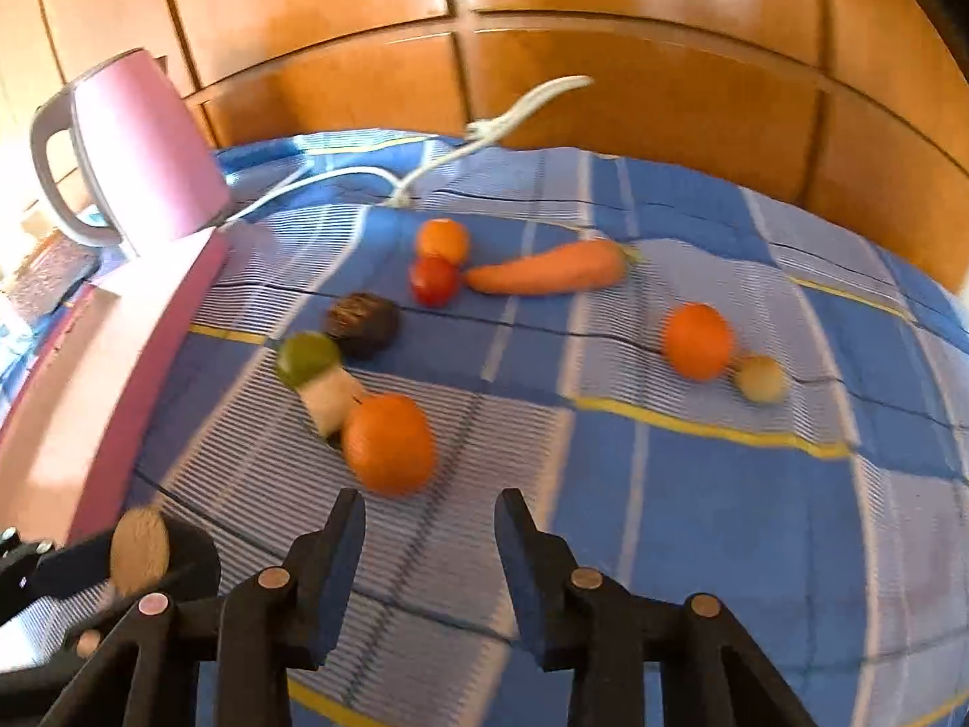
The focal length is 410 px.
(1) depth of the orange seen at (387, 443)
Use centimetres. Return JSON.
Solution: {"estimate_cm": 14.7}
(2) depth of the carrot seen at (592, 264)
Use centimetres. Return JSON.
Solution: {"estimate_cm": 21.4}
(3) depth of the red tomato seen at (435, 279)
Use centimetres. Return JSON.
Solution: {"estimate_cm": 22.8}
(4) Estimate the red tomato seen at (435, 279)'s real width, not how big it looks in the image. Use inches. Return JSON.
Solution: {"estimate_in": 1.1}
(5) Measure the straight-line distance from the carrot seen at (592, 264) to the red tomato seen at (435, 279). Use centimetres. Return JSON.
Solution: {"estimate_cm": 9.0}
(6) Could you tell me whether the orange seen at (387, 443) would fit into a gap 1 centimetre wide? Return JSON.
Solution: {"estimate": false}
